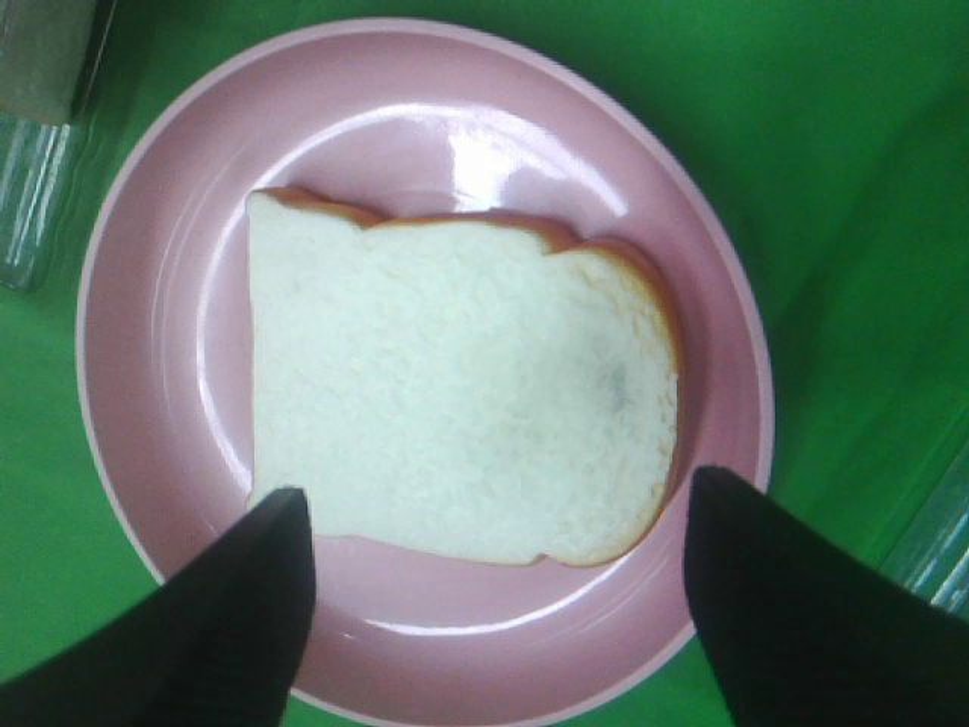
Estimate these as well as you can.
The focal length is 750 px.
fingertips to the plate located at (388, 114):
0.15 meters
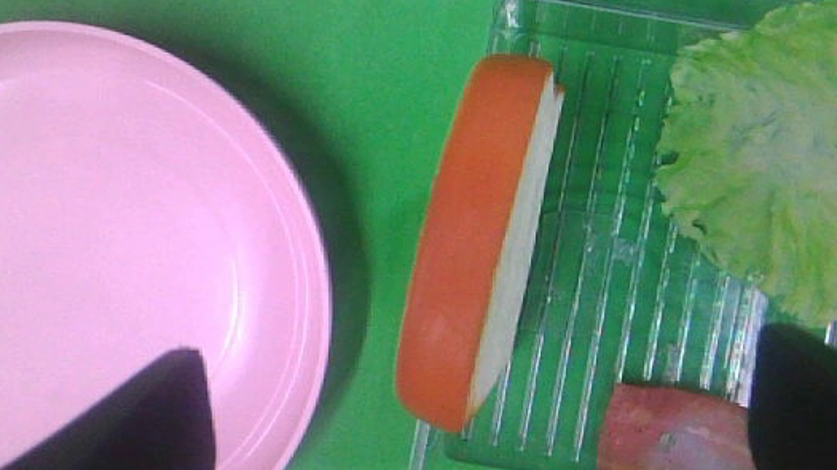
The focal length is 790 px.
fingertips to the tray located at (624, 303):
0.21 meters
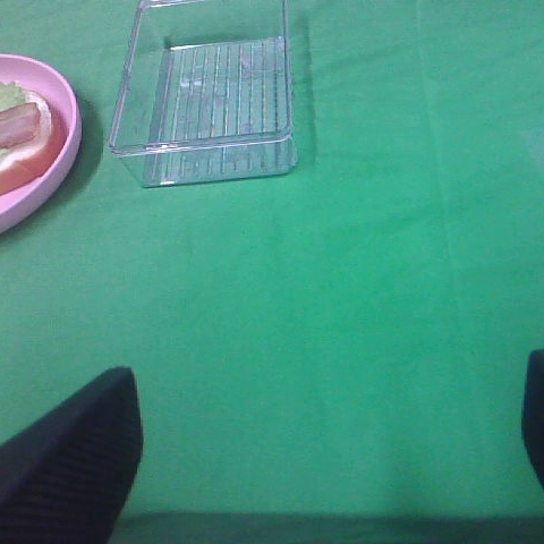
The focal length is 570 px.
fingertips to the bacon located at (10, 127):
0.43 meters
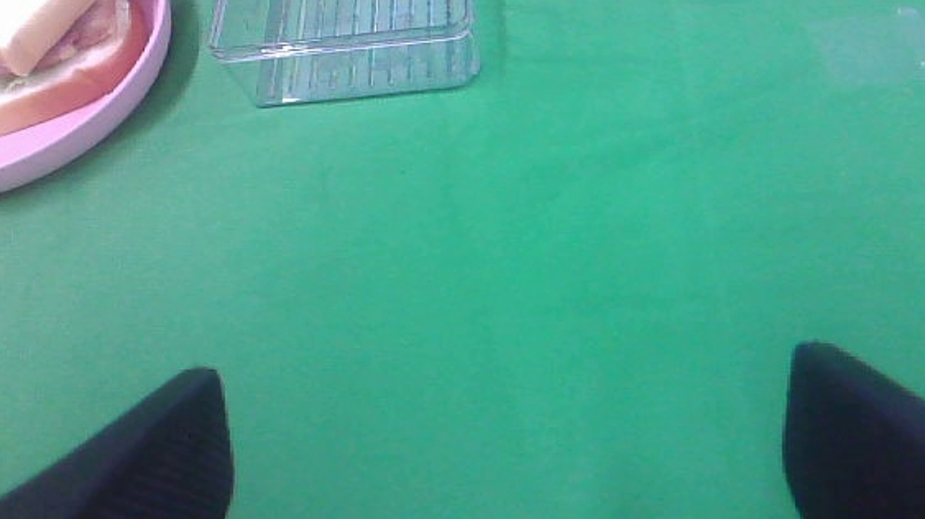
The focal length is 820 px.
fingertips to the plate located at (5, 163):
0.37 meters
